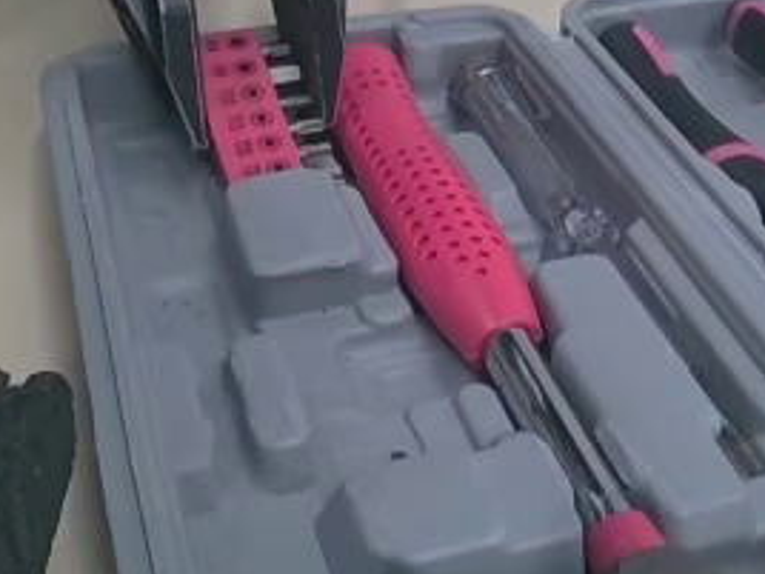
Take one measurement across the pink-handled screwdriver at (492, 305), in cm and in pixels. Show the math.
Real span ≈ 1.8 cm
Edge pixels: (442, 335), (526, 286)
Span in the image = √((526 - 442)² + (335 - 286)²) = 97 px
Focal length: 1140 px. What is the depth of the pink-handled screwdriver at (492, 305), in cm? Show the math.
Depth = focal length · real span / span in the image = 1140 · 1.8 / 97 = 21.2 cm
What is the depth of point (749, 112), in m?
0.27
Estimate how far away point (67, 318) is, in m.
0.22
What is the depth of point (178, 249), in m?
0.22
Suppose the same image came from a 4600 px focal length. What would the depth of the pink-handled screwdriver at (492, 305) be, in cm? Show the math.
Depth = focal length · real span / span in the image = 4600 · 1.8 / 97 = 85.4 cm
